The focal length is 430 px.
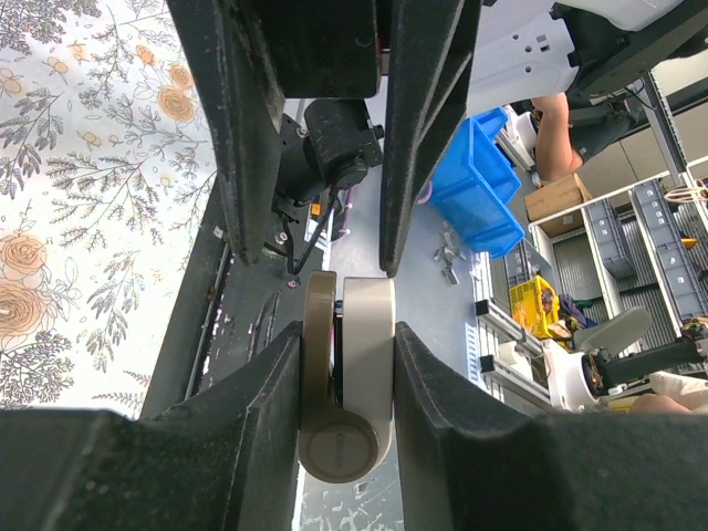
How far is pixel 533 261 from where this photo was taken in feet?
13.69

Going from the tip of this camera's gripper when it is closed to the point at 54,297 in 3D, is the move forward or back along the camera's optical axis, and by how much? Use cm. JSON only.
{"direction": "forward", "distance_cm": 16.1}

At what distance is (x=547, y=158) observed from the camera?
4.566ft

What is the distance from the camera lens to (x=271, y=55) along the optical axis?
15.5cm

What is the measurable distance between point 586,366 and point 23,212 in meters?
1.00

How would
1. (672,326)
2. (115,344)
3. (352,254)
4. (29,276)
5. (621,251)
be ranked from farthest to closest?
(621,251) → (672,326) → (352,254) → (115,344) → (29,276)

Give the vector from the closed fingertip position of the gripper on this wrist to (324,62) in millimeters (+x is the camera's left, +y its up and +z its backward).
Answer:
(8, 96, -9)

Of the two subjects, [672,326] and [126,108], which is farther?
[672,326]

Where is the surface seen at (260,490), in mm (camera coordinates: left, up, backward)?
(19, -42, -83)

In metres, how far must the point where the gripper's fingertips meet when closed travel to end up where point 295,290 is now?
0.34

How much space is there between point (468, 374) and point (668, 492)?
732 millimetres

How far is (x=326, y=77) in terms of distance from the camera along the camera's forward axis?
165mm

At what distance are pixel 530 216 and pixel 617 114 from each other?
371.3 centimetres

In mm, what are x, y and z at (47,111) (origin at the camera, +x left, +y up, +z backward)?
(253, 131, -348)

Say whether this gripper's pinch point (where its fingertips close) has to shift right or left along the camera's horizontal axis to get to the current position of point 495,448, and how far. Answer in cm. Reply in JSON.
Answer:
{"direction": "right", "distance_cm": 1.9}

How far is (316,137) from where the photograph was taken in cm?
43.2

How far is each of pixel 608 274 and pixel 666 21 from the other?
4.25 metres

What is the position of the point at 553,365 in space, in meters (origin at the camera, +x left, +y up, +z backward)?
(-0.436, -0.209, -0.946)

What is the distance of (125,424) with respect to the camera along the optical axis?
0.133ft

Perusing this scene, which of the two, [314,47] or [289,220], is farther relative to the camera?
[289,220]

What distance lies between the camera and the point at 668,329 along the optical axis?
3551 mm

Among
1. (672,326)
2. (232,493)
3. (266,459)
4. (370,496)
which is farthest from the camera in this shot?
(672,326)

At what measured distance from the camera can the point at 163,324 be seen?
364 millimetres

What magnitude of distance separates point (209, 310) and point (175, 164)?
14.9cm

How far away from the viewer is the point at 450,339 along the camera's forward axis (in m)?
0.72

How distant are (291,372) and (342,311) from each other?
0.02m

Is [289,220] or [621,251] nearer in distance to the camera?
[289,220]
